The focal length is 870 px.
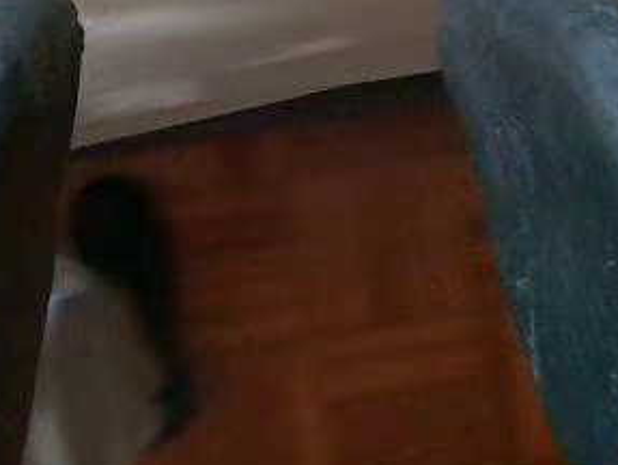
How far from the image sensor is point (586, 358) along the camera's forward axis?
0.226 feet

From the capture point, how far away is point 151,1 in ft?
0.626

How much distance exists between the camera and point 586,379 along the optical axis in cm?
6.9

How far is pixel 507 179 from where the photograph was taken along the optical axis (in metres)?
0.080

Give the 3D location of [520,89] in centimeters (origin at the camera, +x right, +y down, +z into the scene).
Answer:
(1.9, -1.3, 7.5)

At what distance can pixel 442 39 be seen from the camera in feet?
0.315

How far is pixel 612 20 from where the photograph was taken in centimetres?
7.0

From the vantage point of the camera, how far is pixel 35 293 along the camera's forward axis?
7.3 cm

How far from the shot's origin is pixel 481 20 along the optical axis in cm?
8.3

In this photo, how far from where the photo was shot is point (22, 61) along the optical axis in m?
0.069
